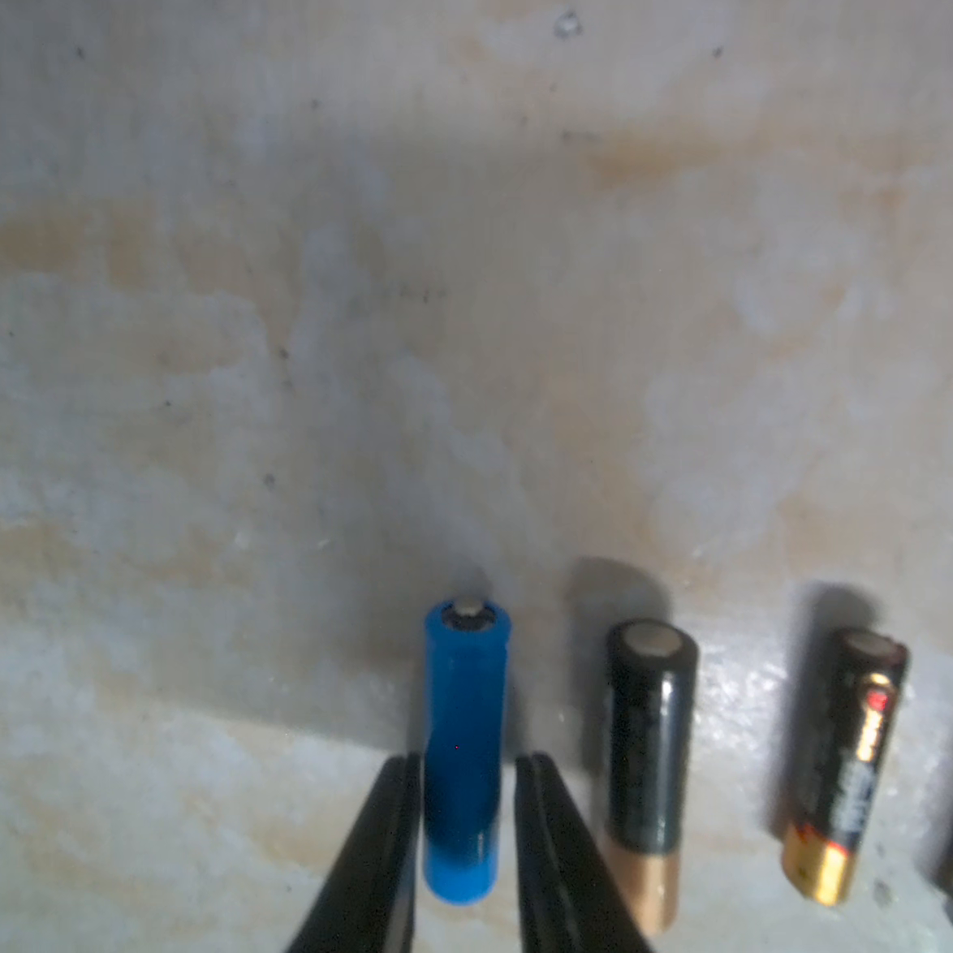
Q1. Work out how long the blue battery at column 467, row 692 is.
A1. 50 millimeters end to end.

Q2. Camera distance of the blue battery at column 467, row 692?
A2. The blue battery at column 467, row 692 sits about 85 millimeters away.

